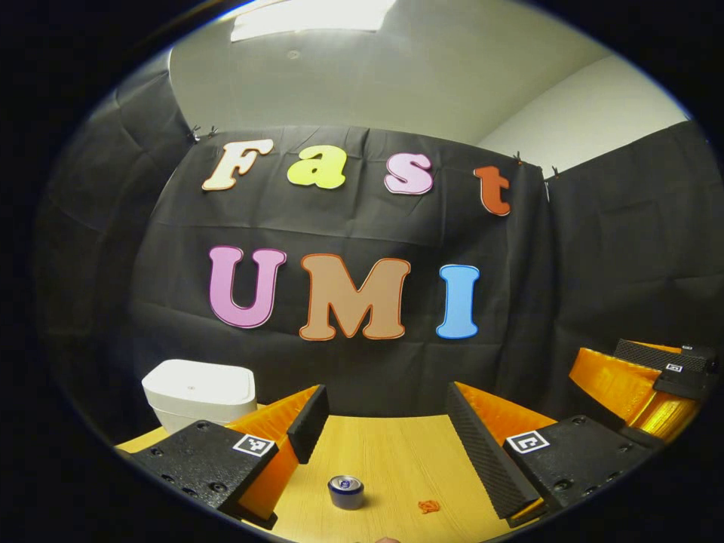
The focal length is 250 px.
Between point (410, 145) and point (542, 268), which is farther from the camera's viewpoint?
point (410, 145)

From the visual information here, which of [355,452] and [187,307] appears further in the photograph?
[187,307]

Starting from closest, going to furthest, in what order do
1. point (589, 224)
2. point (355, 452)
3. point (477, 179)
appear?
point (355, 452), point (589, 224), point (477, 179)

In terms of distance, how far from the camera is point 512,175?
0.765 meters

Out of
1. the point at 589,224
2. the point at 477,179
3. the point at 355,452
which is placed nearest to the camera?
the point at 355,452

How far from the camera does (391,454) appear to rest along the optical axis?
1.472ft

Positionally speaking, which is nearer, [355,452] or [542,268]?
[355,452]

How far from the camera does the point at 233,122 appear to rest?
1.729m

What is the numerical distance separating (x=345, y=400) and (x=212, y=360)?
19.30 inches

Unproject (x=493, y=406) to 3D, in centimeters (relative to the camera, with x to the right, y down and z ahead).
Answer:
(7.3, 8.9, 10.0)

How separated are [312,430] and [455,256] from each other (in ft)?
2.407

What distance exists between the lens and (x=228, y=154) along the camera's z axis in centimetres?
82.1

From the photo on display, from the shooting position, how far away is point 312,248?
2.391ft

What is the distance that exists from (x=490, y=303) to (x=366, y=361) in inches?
18.26

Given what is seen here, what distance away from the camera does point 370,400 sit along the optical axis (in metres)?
0.680

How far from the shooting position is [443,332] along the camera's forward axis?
0.707 meters

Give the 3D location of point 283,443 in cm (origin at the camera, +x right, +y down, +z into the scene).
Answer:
(-3.9, 8.9, 7.8)

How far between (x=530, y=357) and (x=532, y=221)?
0.553 m

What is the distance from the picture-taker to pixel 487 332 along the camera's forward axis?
69.3 centimetres

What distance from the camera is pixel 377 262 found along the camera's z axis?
71.8 centimetres

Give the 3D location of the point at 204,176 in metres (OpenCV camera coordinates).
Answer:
(-0.698, -0.458, 0.789)

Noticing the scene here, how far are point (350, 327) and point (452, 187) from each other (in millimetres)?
648

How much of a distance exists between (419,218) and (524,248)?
1.269ft
